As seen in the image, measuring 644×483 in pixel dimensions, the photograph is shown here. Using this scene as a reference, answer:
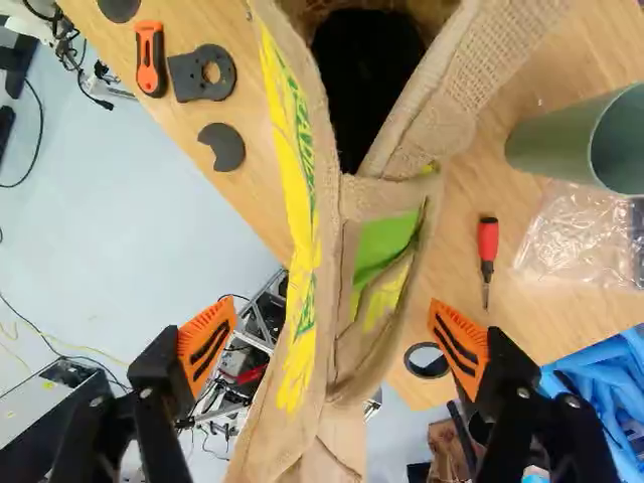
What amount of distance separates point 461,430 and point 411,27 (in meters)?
1.65

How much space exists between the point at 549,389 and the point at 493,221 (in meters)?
0.84

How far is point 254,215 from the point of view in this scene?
44.9cm

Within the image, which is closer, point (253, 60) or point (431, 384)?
point (253, 60)

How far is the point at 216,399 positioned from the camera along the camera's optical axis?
3.160ft

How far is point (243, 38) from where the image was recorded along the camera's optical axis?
0.35m

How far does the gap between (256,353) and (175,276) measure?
86.5cm

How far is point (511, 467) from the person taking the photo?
0.08 metres

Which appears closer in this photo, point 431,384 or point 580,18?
point 580,18

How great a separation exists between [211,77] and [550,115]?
0.46 metres

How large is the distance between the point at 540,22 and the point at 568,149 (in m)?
0.16

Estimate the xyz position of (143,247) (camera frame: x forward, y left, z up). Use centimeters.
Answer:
(141.3, 110.6, 3.2)

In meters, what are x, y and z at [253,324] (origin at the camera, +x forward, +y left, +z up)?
(0.825, 0.266, -0.248)

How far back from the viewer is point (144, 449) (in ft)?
0.27

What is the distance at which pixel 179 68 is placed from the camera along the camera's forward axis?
1.209 ft

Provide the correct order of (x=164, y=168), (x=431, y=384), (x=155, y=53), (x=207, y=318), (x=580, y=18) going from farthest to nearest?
1. (x=164, y=168)
2. (x=431, y=384)
3. (x=155, y=53)
4. (x=580, y=18)
5. (x=207, y=318)

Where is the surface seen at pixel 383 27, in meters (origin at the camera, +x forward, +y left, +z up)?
(0.281, -0.063, 0.268)

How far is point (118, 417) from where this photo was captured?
0.10 m

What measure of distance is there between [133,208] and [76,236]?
21.16 inches

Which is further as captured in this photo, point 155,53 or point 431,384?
point 431,384

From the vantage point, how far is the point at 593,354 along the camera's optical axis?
0.91 metres

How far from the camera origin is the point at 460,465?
1259 mm

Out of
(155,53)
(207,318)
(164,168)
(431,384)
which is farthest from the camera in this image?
(164,168)
